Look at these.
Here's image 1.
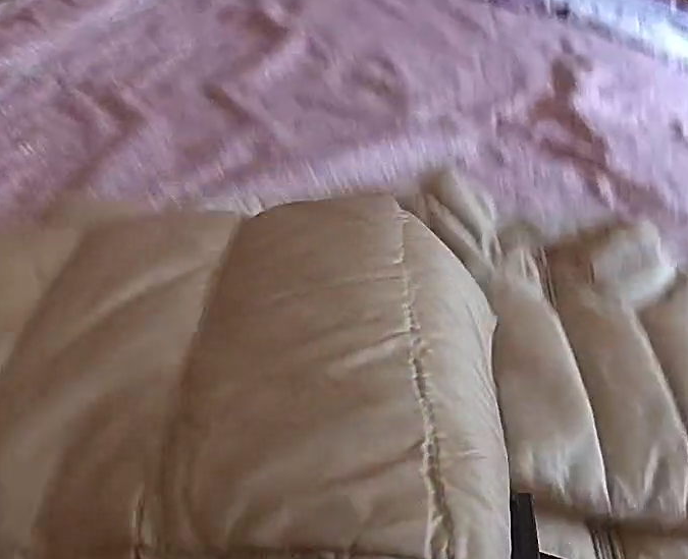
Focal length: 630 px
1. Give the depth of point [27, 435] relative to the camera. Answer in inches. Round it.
5
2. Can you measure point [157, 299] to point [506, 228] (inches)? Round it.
11
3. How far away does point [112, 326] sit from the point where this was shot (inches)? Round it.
6
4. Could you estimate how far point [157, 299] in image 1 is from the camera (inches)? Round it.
6
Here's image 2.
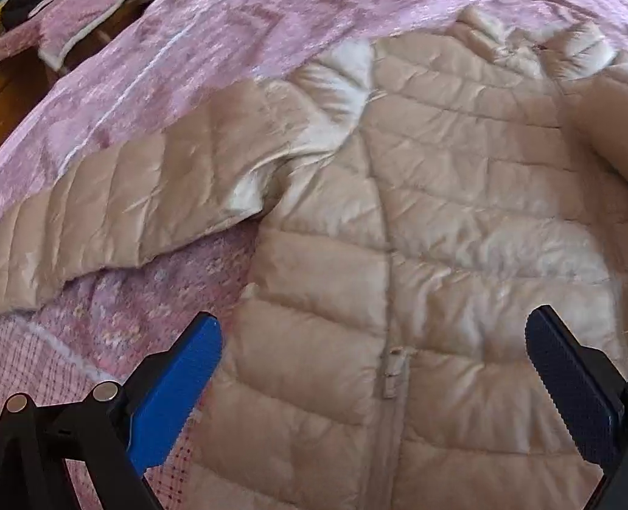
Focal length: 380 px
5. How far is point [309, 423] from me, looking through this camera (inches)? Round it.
6
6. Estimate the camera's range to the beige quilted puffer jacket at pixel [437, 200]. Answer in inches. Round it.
8
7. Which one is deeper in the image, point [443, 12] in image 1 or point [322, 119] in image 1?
point [443, 12] in image 1
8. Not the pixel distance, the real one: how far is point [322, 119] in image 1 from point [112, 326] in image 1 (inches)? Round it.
16
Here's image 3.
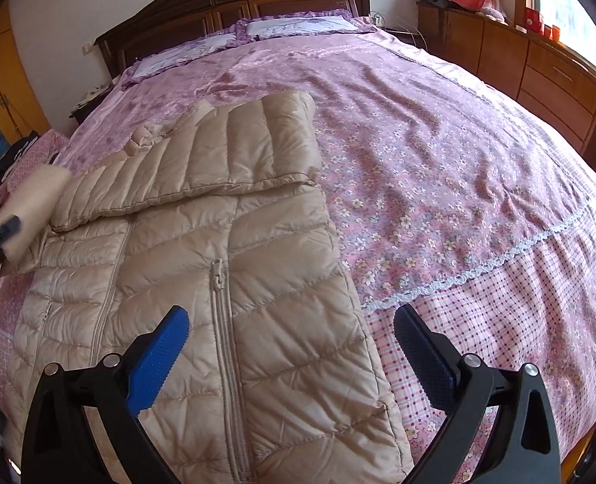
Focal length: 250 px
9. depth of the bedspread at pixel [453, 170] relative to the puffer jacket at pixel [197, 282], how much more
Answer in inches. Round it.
3
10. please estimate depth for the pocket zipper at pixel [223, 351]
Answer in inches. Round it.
6
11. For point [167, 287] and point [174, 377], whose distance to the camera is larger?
point [167, 287]
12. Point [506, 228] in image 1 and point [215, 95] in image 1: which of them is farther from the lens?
point [215, 95] in image 1
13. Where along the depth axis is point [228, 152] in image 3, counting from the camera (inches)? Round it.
9
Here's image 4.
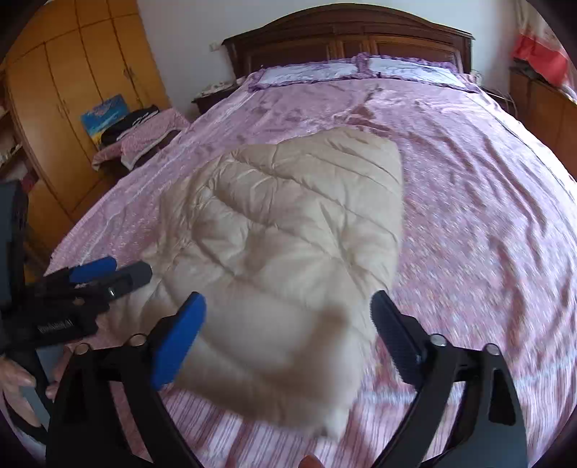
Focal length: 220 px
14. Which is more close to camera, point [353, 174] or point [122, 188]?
point [353, 174]
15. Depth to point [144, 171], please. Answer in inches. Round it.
24
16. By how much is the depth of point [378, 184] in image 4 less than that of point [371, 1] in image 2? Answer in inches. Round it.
10
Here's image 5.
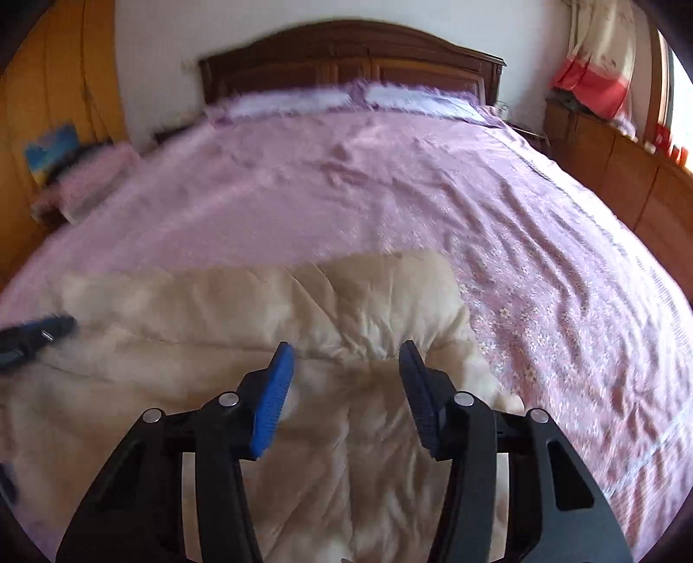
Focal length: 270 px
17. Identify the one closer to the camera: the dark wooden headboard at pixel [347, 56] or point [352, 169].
point [352, 169]
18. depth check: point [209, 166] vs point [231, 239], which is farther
point [209, 166]
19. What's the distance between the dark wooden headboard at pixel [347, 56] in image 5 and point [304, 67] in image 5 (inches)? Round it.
11
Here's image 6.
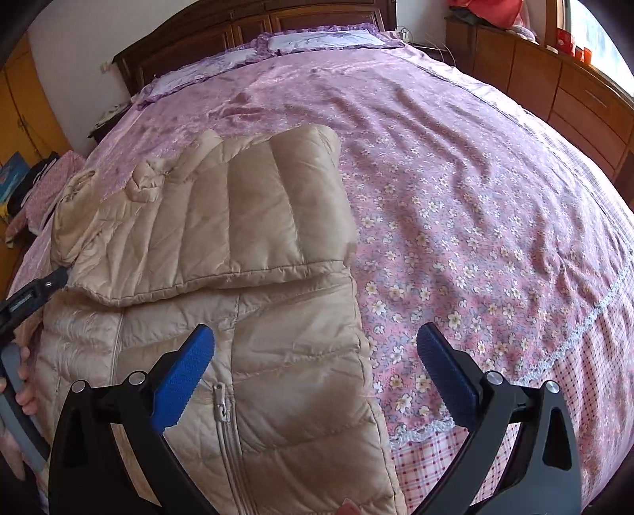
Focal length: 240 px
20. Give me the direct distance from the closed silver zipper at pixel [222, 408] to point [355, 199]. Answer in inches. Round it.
8
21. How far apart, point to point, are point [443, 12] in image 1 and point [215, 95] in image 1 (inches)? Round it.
23
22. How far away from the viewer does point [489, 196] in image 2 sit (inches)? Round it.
8
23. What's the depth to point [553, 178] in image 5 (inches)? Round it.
23
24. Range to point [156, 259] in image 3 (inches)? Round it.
7
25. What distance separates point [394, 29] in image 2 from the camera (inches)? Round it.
14
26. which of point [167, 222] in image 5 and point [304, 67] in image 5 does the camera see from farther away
point [304, 67] in image 5
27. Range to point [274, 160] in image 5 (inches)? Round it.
22
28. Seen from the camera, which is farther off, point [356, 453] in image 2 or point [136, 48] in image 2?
point [136, 48] in image 2
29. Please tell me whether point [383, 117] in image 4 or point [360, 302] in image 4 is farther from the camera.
point [383, 117] in image 4
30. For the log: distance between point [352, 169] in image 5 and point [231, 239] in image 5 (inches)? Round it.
10
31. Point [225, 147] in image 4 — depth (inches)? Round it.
22
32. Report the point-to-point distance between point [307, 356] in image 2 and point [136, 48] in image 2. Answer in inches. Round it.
23
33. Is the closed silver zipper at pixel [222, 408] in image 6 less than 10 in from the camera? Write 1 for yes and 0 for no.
1
